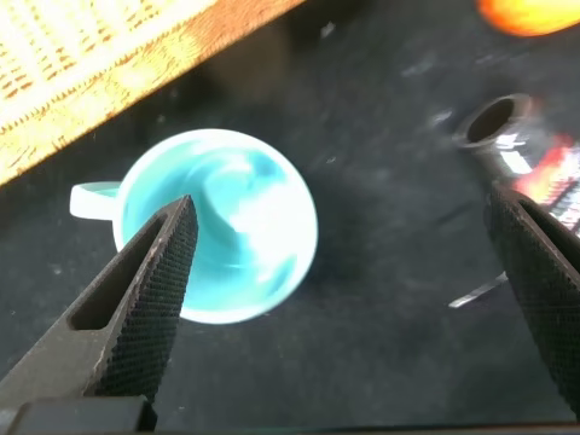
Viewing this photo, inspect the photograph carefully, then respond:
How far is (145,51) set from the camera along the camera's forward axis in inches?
7.38

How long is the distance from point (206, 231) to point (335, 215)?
3.21 inches

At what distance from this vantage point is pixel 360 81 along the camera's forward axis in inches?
9.52

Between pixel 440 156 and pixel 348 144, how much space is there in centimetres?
6.0

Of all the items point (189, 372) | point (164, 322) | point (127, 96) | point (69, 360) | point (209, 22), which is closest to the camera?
point (69, 360)

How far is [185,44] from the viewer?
20.5cm

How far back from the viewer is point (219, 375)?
0.856 ft

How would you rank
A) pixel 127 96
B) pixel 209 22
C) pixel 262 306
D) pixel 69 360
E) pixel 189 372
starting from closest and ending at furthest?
1. pixel 69 360
2. pixel 262 306
3. pixel 209 22
4. pixel 127 96
5. pixel 189 372

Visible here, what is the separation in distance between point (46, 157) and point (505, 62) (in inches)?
11.55

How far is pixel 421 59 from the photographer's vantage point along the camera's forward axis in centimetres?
24.0

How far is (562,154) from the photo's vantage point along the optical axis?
0.21 metres

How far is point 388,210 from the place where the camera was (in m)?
0.25

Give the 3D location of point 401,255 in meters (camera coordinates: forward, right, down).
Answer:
(0.254, 0.074, 0.025)

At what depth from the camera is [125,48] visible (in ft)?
0.57

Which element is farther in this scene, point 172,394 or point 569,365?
point 172,394

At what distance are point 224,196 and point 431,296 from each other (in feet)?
0.50

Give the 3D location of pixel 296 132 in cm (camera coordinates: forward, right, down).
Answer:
(24.5, 0.5, -5.3)

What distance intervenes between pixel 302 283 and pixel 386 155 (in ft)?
0.32

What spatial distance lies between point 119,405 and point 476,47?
0.875ft

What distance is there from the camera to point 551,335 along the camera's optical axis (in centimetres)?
8.7

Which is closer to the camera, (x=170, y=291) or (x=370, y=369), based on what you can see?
(x=170, y=291)

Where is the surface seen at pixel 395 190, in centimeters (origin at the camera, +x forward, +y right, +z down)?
(25.0, 6.9, -1.8)
